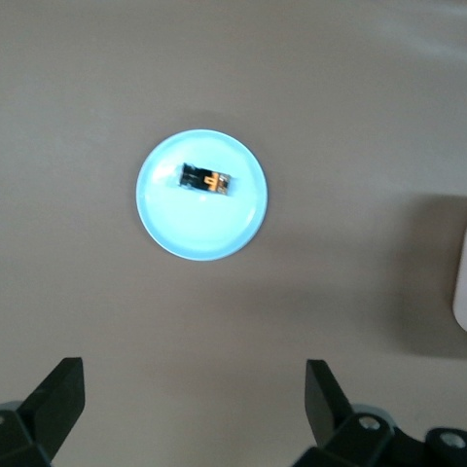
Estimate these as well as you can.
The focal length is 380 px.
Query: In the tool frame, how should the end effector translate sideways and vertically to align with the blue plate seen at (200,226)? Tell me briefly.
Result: Move the gripper 1 in left and 2 in up.
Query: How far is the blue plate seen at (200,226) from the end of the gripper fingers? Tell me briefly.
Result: About 16 in.
